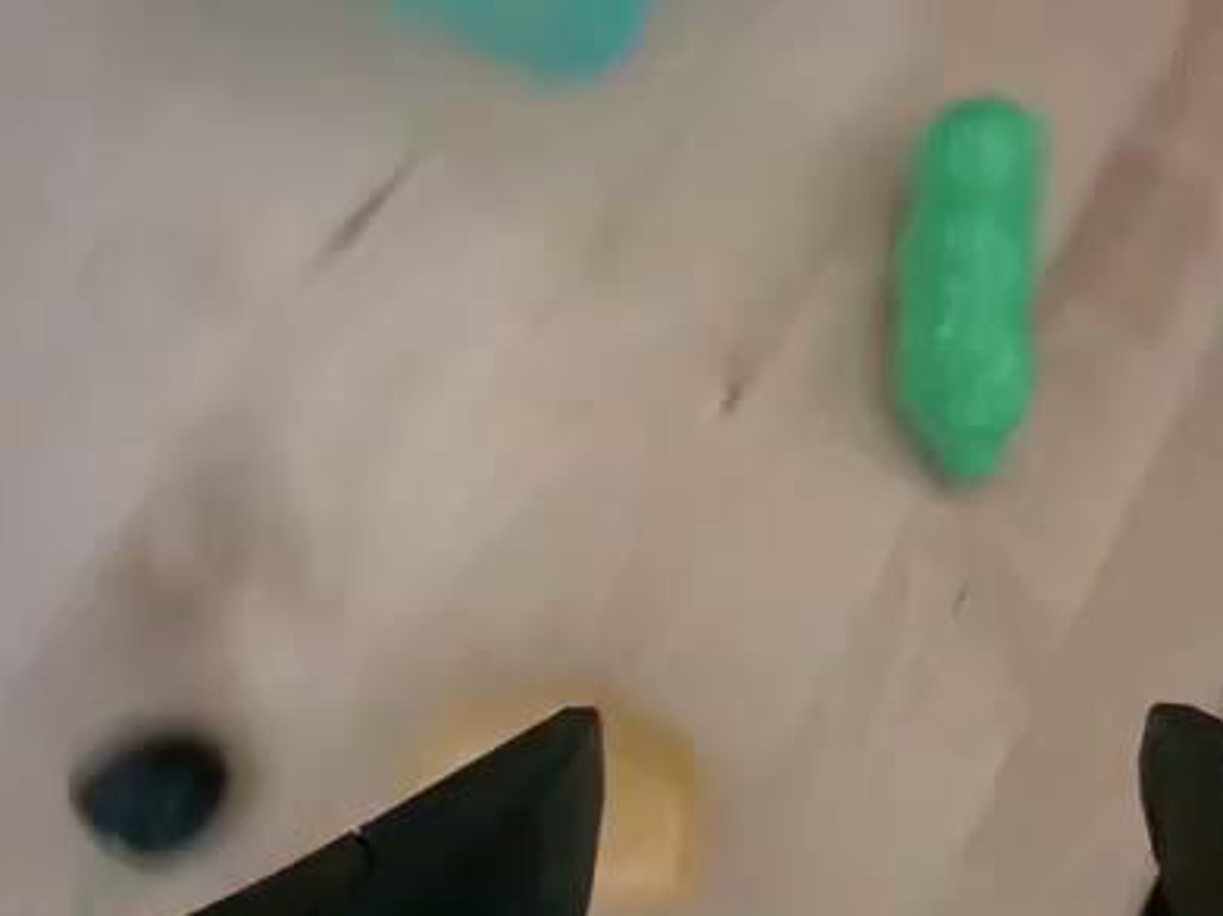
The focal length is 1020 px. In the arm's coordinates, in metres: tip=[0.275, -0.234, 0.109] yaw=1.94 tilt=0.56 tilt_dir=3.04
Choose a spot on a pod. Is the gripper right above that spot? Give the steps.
Pod: pixel (964, 289)
Spot straight below the gripper: (667, 737)
Gap right in the picture ≈ 0.056 m
Gap up in the picture ≈ 0.092 m
Picture right, in the arm's axes = (cos(yaw), sin(yaw)) = (cos(1.94), sin(1.94)) = (-0.361, 0.933)
Picture up, in the arm's axes = (-sin(yaw), cos(yaw)) = (-0.933, -0.361)
Move = gap right × picture right + gap up × picture up = 0.056 × (-0.361, 0.933) + 0.092 × (-0.933, -0.361) = (-0.106, 0.019) m
Goal = tip + move = (0.275, -0.234) + (-0.106, 0.019) = (0.169, -0.215) m
Distance to move = √((-0.106)² + 0.019²) = 0.108 m
Lined up (within 0.02 m)? 0.108 ≥ 0.02, so no
